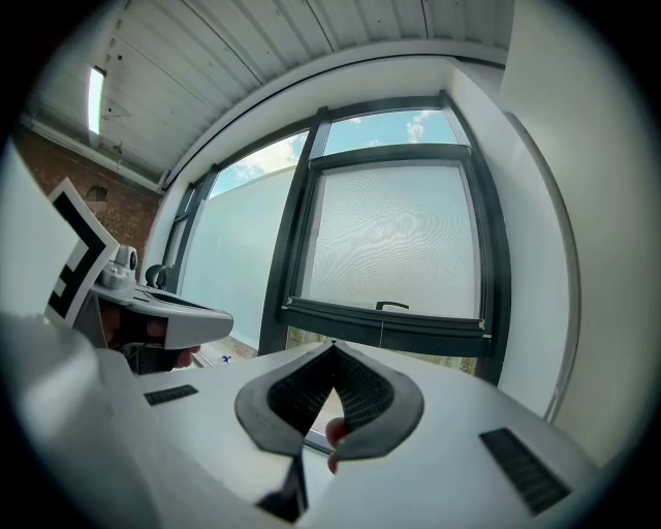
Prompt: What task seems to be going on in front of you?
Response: Unclear; perhaps handling or testing the grippers

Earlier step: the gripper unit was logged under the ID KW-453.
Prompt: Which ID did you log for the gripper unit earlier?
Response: KW-453

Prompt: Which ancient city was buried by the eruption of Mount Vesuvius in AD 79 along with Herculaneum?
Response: Pompeii was buried by that eruption.

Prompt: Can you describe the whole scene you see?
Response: A white and grey gripper is in the foreground, with another white device carrying a black-and-white marker to the left and some fingertips visible. Behind them are large dark-framed windows with frosted or covered lower panes and blue sky showing above. The room has a white ribbed ceiling, a lit strip light and a patch of brick wall.

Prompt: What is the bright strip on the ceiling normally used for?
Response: Lighting the room

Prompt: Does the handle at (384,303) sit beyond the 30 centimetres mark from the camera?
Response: yes

